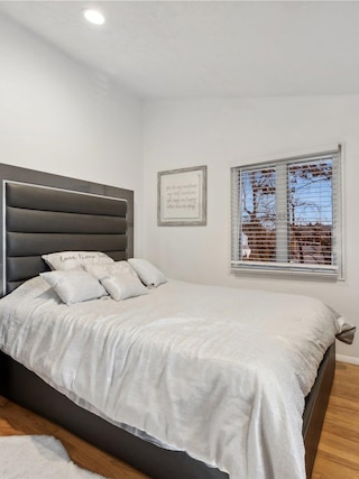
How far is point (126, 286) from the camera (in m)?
2.344
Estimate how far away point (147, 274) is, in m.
2.896
